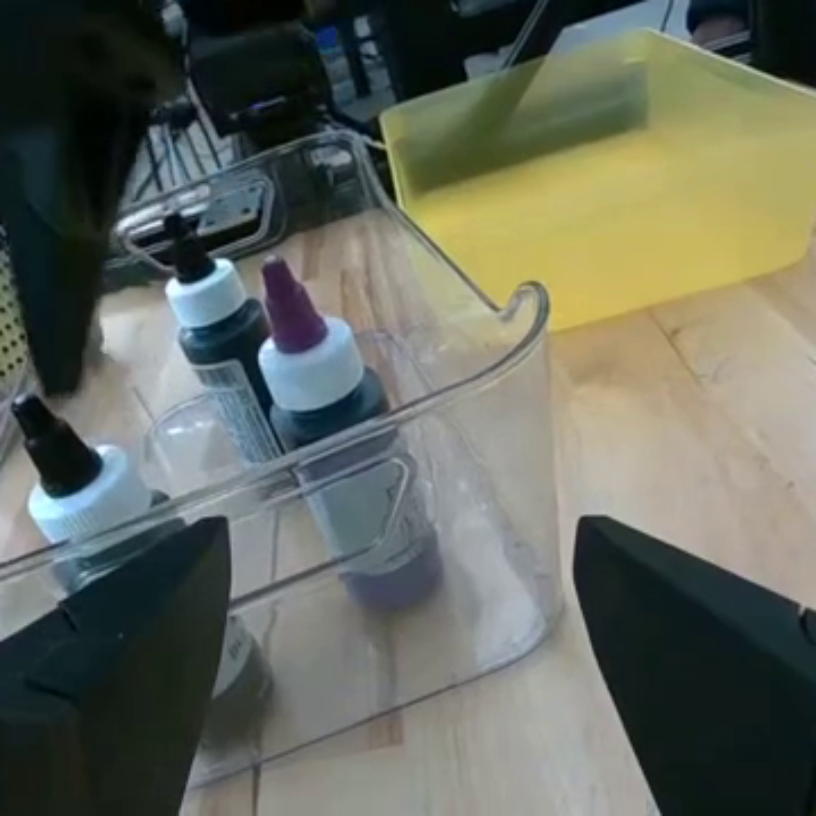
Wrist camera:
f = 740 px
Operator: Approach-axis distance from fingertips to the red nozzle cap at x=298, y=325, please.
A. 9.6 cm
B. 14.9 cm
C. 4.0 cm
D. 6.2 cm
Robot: A
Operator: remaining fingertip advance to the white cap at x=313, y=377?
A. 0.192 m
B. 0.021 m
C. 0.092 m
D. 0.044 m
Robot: C
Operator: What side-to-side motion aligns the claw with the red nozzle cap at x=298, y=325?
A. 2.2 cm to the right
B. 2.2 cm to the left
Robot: B
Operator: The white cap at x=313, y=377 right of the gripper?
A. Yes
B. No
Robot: B
